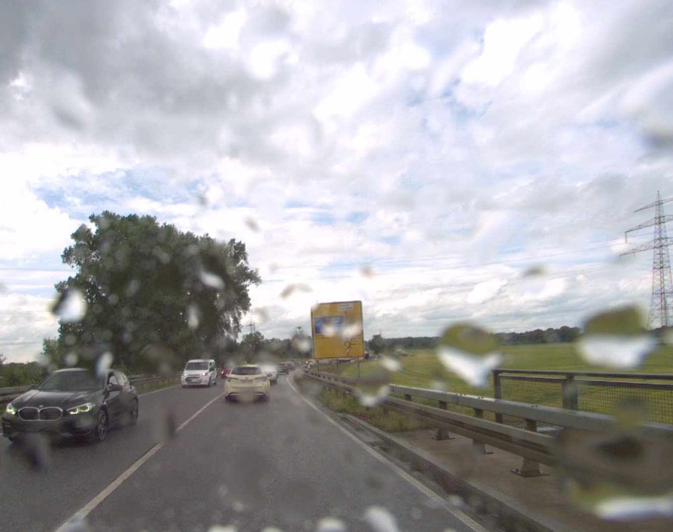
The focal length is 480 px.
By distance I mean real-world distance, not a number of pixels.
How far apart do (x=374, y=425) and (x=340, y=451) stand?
9.73 ft

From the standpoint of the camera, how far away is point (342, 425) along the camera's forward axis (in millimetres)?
11019

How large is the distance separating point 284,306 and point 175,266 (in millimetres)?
40129

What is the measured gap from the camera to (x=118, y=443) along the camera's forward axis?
815 centimetres

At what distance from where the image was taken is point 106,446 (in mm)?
7779

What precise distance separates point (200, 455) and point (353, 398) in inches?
372

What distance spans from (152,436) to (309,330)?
97.6 ft

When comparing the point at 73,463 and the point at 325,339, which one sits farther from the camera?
the point at 325,339

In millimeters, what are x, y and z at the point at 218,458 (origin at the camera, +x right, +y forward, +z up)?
(-1811, 6959, -2926)

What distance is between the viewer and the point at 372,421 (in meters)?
11.1

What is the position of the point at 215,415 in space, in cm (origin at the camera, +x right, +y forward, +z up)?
(-340, 1287, -413)

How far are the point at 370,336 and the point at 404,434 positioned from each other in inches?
1176

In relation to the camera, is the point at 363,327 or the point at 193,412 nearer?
the point at 193,412

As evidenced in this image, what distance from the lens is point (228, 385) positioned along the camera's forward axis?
55.9ft

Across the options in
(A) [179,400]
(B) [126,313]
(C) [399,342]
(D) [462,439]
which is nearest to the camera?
(D) [462,439]

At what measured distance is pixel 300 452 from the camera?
766 centimetres

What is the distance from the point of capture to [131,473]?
5.78m

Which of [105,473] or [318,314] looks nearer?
[105,473]

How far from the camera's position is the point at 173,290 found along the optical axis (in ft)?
225

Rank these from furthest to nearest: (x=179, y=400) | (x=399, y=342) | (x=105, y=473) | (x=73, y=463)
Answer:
(x=399, y=342)
(x=179, y=400)
(x=73, y=463)
(x=105, y=473)

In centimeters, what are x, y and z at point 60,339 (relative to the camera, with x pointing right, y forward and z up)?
(-4189, 6637, -1030)

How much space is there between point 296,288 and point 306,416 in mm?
26453

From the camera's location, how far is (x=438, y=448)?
7640 mm
